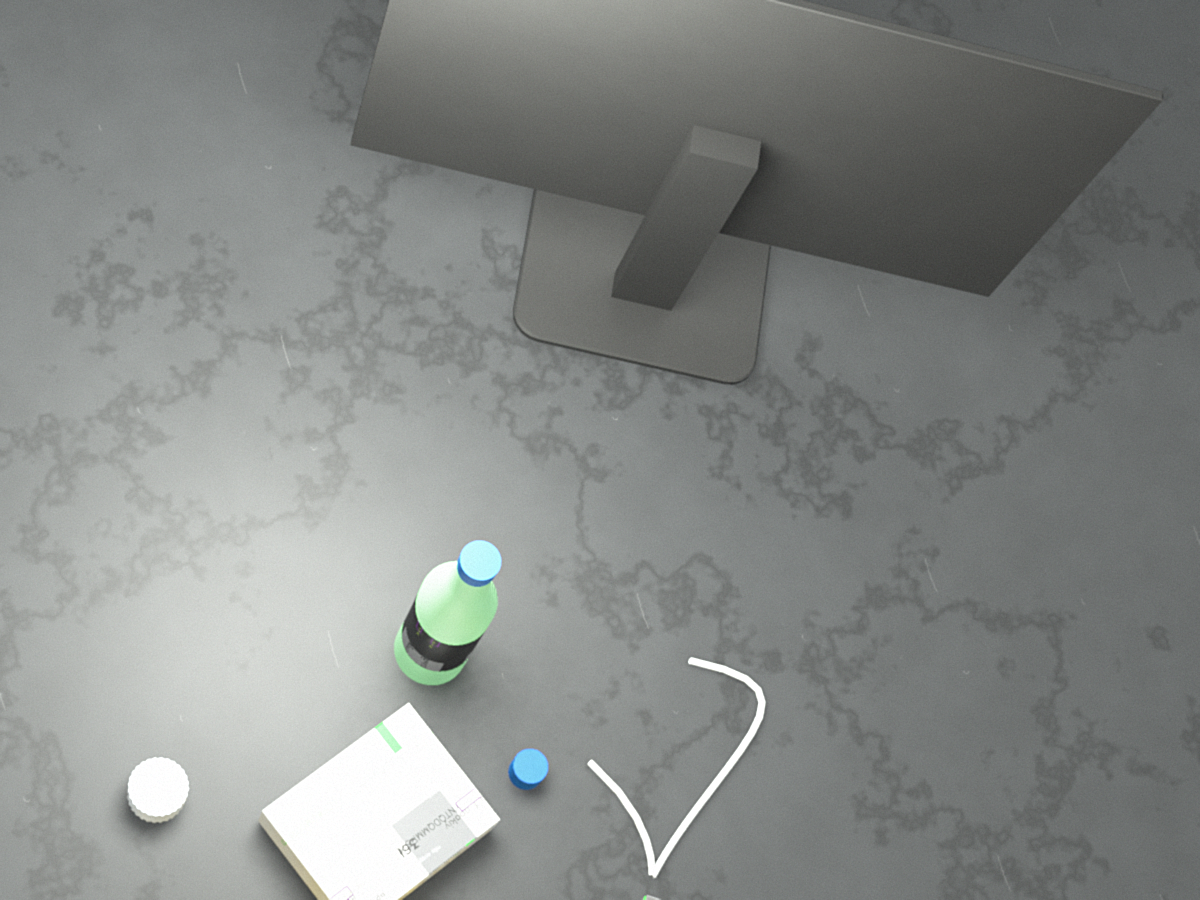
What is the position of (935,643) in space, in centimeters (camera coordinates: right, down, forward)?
(28.9, 16.7, 207.6)

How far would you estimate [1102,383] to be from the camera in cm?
220.7

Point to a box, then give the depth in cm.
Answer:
[379,815], 187.6 cm

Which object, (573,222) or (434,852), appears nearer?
(434,852)

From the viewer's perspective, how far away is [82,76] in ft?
6.852

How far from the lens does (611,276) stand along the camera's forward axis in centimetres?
212.2

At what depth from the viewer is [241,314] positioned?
204.2 cm

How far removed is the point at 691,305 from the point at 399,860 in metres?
0.569

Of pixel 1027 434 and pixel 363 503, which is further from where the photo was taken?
pixel 1027 434

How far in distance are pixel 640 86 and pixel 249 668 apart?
1.828ft

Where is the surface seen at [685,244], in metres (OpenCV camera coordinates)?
(0.071, -0.171, 2.007)

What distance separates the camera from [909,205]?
1.950 m

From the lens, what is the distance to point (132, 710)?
6.232 feet

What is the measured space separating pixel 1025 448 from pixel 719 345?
0.966 feet

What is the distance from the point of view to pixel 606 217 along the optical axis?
214.3 centimetres

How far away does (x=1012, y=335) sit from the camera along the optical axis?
2.204 meters

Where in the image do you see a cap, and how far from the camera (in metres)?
[157, 790], 1.856 metres

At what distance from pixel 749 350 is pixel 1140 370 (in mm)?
379

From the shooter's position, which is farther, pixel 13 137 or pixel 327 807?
pixel 13 137
